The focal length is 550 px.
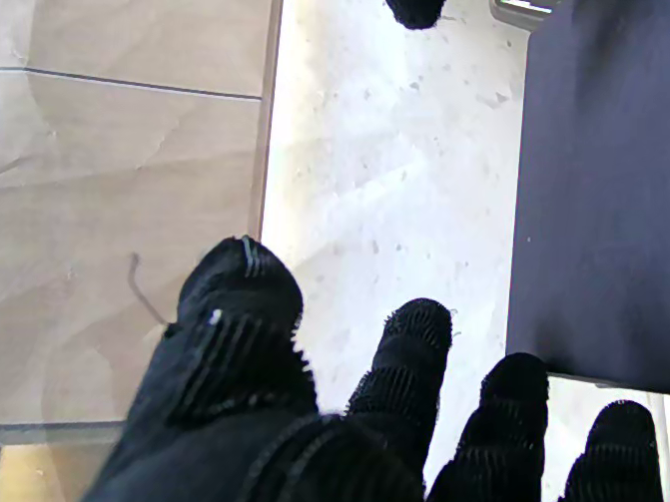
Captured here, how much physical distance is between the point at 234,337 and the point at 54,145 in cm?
40.6

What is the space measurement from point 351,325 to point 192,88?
0.740ft

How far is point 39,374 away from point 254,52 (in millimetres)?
280

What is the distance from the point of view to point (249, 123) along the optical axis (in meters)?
0.446

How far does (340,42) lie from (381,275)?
0.213 meters

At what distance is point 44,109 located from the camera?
0.433 m

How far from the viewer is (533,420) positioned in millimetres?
123

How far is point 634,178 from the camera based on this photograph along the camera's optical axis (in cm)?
12.4

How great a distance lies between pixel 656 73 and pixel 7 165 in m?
0.419

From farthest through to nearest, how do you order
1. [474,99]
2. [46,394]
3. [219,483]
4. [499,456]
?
1. [474,99]
2. [46,394]
3. [499,456]
4. [219,483]

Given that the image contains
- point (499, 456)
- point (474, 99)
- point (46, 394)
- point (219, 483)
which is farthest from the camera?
point (474, 99)

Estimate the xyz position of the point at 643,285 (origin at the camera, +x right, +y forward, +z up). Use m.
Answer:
(0.072, 0.116, -0.008)

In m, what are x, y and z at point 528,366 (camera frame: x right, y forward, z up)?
(0.051, 0.139, -0.031)

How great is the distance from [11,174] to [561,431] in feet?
1.395

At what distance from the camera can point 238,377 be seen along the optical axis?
67 millimetres

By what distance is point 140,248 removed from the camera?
0.408m

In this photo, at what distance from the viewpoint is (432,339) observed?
5.58 inches

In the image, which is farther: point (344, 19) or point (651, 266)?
point (344, 19)

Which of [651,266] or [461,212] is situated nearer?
[651,266]

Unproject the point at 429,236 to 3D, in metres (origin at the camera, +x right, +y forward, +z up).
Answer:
(0.075, 0.419, 0.012)

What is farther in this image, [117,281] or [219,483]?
[117,281]

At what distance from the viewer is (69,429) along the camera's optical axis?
368 millimetres

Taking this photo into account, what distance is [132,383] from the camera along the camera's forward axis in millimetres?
380
